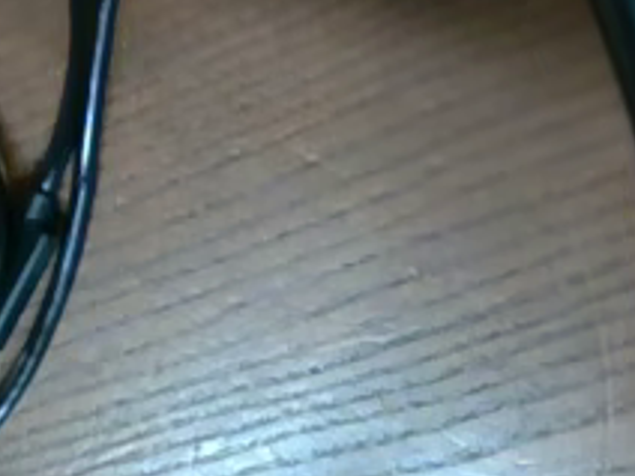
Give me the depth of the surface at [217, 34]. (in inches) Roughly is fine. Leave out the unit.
7
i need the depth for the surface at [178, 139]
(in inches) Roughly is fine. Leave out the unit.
7
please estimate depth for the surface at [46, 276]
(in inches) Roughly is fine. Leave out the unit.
7
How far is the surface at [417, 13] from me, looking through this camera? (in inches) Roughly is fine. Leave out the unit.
7
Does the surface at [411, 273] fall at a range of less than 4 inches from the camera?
no
